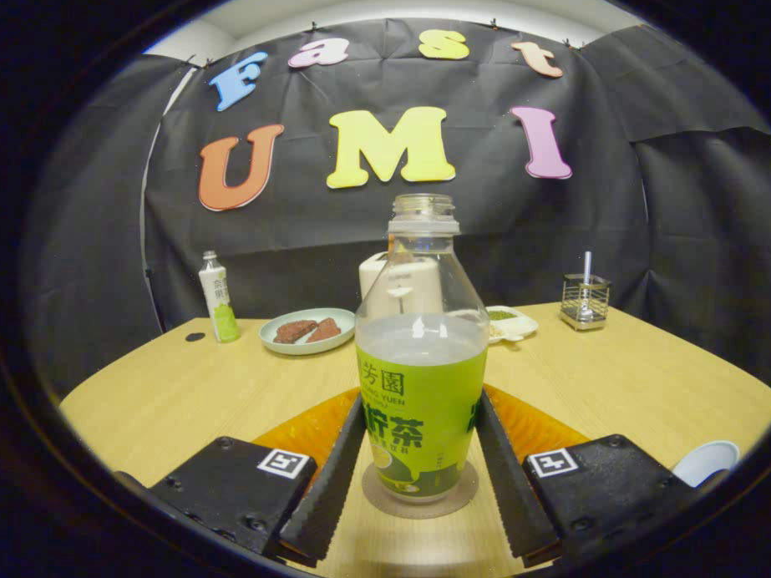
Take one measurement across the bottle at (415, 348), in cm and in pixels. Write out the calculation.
True size ~ 5.6 cm
Edge pixels: (357, 348), (486, 348)
Size in the image = 486 - 357 = 129 px
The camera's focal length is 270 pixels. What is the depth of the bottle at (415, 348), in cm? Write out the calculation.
Depth = focal length * true size / size in the image = 270 * 5.6 / 129 = 11.7 cm
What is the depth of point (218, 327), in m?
0.446
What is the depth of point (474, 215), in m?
0.655
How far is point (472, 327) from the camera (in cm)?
11.1
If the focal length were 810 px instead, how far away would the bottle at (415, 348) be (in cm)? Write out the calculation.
Depth = focal length * true size / size in the image = 810 * 5.6 / 129 = 35.2 cm
